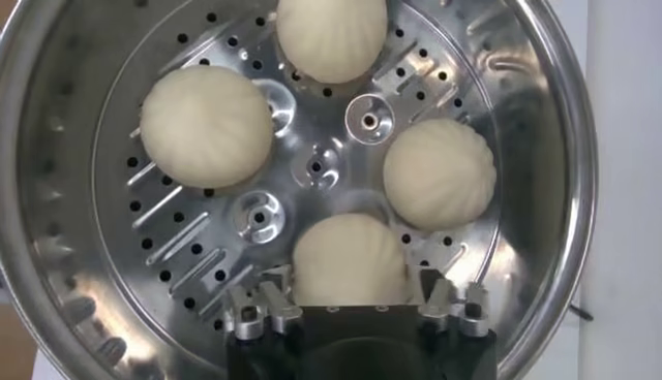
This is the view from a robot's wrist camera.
Operator: What is the Euclidean distance between the point at (x=1, y=159) and the perforated tray at (x=321, y=165)?
Options: 0.258 m | 0.424 m | 0.157 m | 0.696 m
Robot: 0.157 m
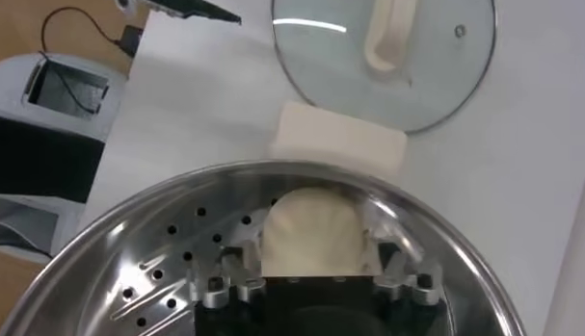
Operator: What is the Euclidean distance between the point at (x=461, y=180) and the point at (x=455, y=216)?
Options: 0.165 m | 0.045 m | 0.023 m | 0.086 m
Robot: 0.045 m
